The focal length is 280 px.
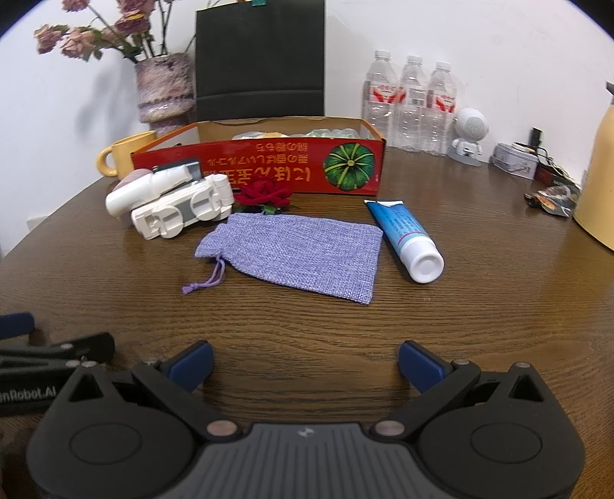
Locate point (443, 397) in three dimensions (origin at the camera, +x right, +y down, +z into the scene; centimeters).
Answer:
(3.8, 3.3, 6.7)

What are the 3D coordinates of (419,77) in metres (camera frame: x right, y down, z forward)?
(0.239, -0.421, 0.459)

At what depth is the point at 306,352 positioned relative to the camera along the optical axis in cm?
15.7

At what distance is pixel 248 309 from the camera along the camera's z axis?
0.601ft

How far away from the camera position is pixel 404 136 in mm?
551

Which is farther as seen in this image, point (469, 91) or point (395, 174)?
point (469, 91)

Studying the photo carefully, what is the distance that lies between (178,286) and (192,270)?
0.02 m

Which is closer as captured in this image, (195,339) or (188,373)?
(188,373)

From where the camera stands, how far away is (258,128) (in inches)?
18.76

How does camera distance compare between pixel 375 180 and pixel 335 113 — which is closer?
pixel 375 180

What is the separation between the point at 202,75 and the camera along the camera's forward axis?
0.42 meters

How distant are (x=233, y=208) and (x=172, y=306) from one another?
0.15 metres

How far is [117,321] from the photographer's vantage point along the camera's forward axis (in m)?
0.17

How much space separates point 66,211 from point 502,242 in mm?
638

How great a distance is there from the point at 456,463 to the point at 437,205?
0.34 m

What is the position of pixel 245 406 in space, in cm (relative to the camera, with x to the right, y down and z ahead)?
(-3.0, 6.4, 13.1)

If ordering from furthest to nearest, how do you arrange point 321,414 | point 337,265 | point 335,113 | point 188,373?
point 335,113 > point 337,265 > point 321,414 > point 188,373

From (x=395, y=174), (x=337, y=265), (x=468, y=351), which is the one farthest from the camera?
(x=395, y=174)

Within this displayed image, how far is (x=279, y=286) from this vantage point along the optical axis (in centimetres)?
20.2

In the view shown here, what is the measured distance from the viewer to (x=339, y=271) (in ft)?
0.68

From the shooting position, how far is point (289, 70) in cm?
40.9

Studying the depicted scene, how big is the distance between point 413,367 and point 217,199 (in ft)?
0.75

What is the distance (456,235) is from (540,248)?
0.407ft
